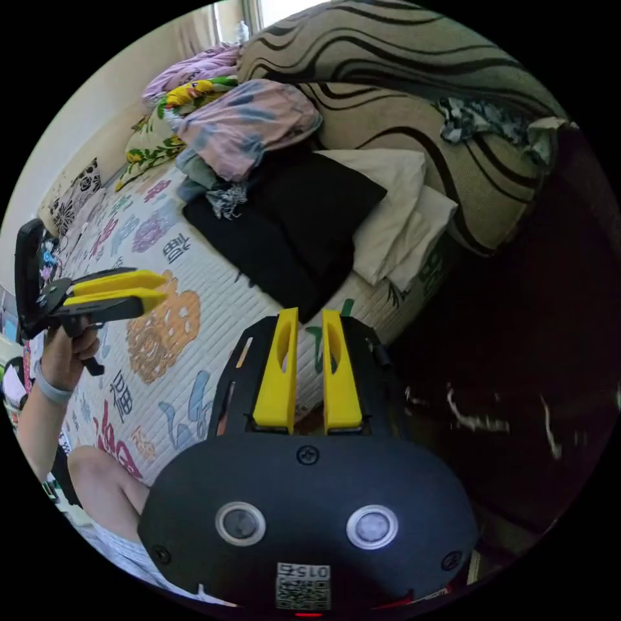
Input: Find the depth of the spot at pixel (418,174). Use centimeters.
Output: Its depth is about 30.2 cm.
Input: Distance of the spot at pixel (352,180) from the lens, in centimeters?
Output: The camera is 38.7 cm from the spot at pixel (352,180).
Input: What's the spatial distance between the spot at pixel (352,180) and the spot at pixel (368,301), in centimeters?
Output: ~31.7 cm
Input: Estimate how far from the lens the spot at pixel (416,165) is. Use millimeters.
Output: 296 mm, roughly.
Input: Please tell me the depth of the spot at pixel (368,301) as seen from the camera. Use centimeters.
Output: Depth: 43.0 cm.
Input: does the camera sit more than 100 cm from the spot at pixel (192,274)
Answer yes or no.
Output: No.
